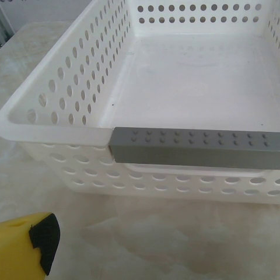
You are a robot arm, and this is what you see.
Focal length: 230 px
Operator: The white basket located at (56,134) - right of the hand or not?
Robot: Nope.
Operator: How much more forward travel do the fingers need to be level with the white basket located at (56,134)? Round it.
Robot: 3 centimeters.
